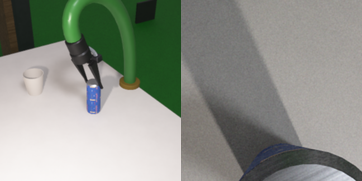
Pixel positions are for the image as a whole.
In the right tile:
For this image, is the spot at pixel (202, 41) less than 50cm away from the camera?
Yep
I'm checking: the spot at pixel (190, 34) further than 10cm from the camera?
Yep
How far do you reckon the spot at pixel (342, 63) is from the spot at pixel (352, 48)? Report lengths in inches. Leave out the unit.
0.8
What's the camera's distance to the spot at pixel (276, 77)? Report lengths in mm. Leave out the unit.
209
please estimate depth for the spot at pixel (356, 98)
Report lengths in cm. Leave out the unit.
20.6
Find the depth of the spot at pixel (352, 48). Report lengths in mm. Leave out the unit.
216
